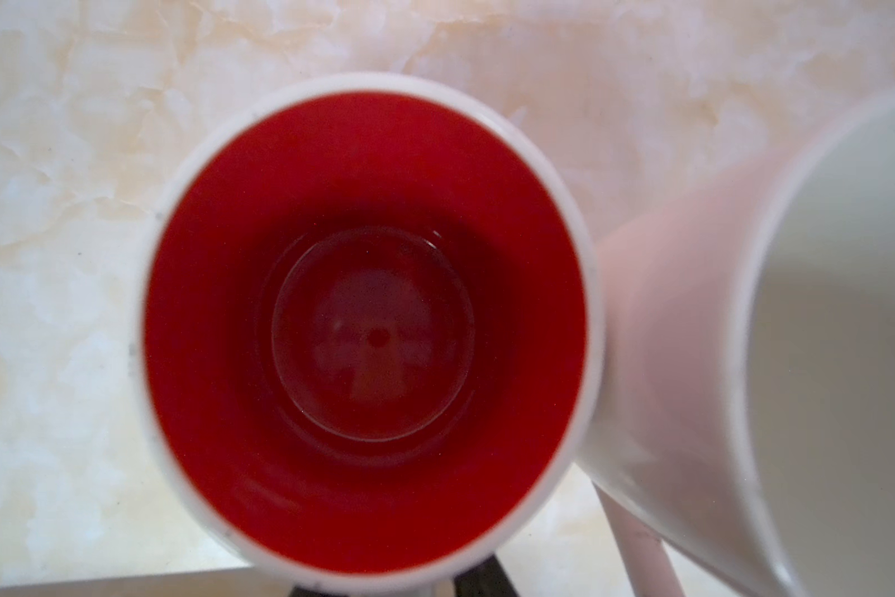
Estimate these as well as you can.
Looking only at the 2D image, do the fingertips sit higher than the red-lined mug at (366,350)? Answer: No.
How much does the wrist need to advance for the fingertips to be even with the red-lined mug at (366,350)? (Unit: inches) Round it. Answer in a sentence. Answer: Moving straight along its axis, the tool tip reaches the level of the red-lined mug at (366,350) after 2 inches.
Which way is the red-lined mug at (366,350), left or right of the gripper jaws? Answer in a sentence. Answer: The lateral correction needed for the red-lined mug at (366,350) is to the left.
